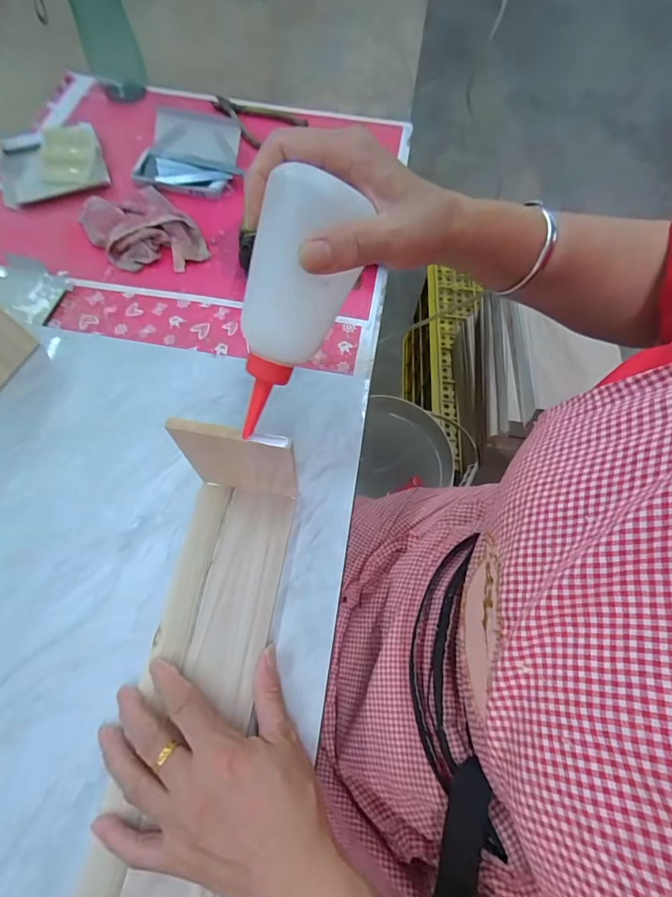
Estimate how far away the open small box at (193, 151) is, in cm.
59.0
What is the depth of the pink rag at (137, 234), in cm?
53.3
